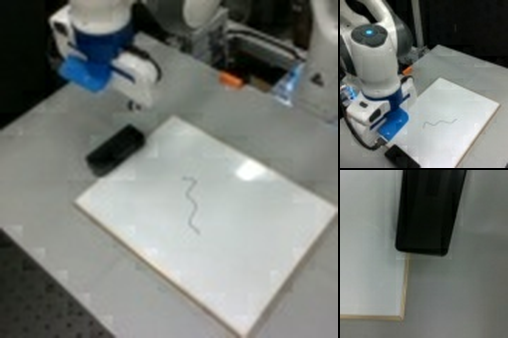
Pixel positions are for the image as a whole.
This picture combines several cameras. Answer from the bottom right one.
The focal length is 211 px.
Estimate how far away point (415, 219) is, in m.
0.18
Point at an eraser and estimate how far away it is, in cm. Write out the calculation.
Position in the image: (429, 212)
Edges: (399, 207), (455, 213)
Size in the image = sqrt((455 - 399)^2 + (213 - 207)^2) = 56 px
Physical size ≈ 4.7 cm
Distance from the camera = focal length * physical size / size in the image = 211 * 4.7 / 56 = 17.7 cm
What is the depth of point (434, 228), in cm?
18.3
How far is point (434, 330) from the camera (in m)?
0.28
